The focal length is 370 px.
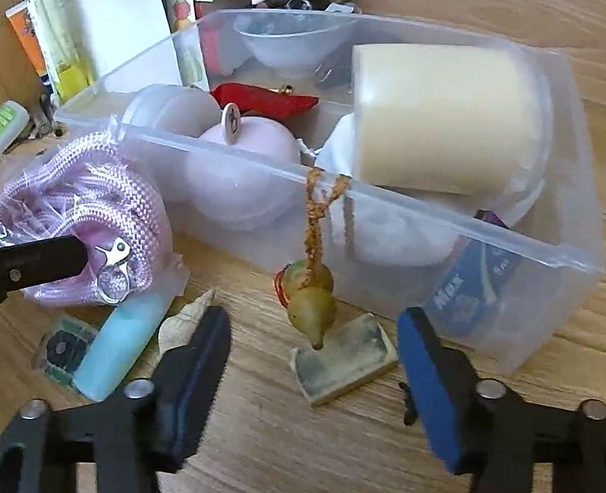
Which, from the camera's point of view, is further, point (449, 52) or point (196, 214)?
point (196, 214)

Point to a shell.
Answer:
(186, 321)

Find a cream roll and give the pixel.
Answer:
(440, 118)

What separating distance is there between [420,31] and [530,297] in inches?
6.89

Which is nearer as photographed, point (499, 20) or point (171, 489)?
point (171, 489)

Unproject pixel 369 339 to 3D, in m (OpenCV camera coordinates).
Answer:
(0.026, 0.037, 0.145)

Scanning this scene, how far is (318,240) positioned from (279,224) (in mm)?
21

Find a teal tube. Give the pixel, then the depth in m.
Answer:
(124, 342), 0.149 m

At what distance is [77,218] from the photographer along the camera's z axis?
5.88 inches

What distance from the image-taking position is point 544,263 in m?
0.083

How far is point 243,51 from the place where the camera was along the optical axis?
275mm

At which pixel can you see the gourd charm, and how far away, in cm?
(312,306), 12.7 cm

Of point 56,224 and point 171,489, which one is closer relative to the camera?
point 171,489

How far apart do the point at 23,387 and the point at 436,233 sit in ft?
0.674

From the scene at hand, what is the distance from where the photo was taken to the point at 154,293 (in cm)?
16.0

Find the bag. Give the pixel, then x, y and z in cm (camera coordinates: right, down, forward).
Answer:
(105, 190), at (-8.2, -2.2, 14.0)

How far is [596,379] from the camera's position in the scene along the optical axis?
0.404 feet

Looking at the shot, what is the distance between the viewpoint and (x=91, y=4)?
0.265m

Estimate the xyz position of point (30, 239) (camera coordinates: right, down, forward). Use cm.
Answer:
(-14.5, -0.1, 16.2)

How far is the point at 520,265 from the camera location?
8.9 cm

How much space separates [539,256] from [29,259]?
18.1 cm

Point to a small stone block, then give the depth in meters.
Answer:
[341, 360], 0.140 meters

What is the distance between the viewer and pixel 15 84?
321mm
